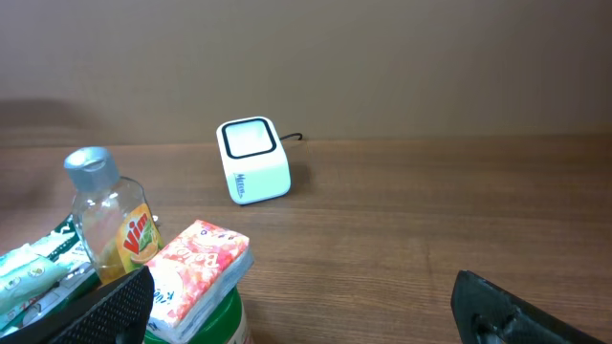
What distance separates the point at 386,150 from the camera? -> It's 55.6 centimeters away.
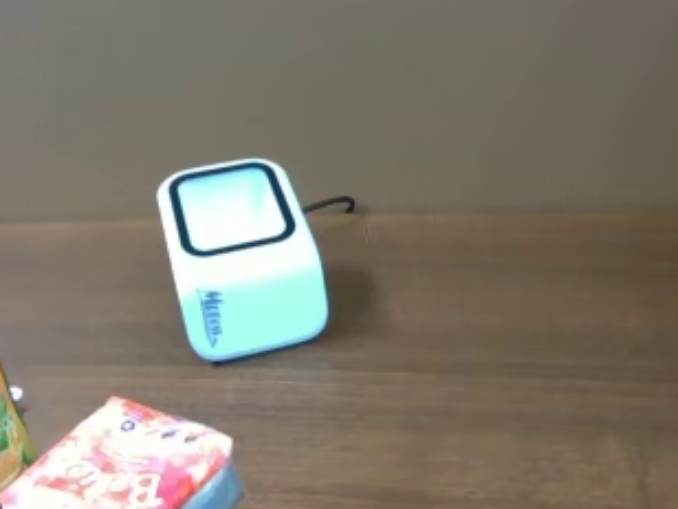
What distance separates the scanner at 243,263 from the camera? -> It's 43.0 centimeters away.
